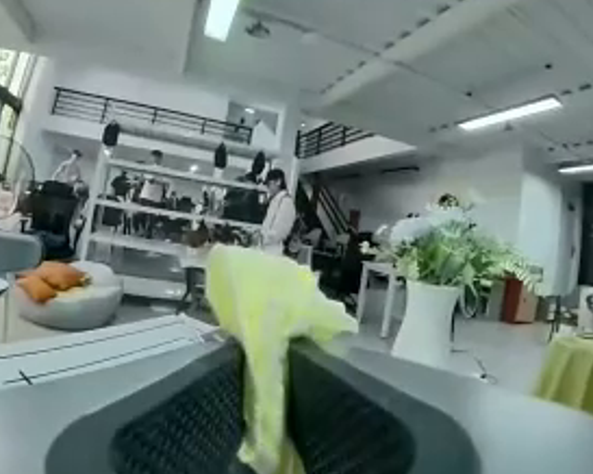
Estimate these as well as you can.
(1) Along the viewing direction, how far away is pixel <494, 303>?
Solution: Pixel <494, 303> appears at a camera distance of 4.776 metres.
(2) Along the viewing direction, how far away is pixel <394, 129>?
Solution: Pixel <394, 129> appears at a camera distance of 4.679 metres.
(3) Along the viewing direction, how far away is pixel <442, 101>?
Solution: Pixel <442, 101> appears at a camera distance of 3.737 metres.
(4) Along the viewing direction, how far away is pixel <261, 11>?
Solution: Pixel <261, 11> appears at a camera distance of 2.468 metres.
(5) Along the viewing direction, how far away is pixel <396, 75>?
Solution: Pixel <396, 75> appears at a camera distance of 3.313 metres.
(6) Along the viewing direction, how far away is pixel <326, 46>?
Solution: Pixel <326, 46> appears at a camera distance of 2.968 metres.
